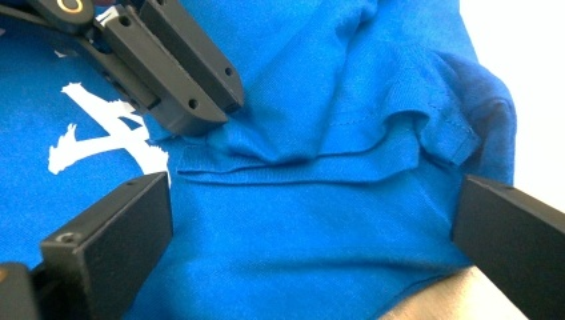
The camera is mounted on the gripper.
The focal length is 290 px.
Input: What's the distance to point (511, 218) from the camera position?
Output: From where the picture was taken, point (511, 218) is about 63 millimeters away.
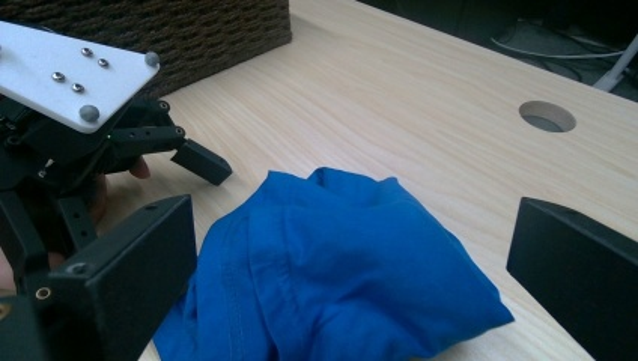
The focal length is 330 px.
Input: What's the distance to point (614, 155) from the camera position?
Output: From where the picture was taken, point (614, 155) is about 276 millimeters away.
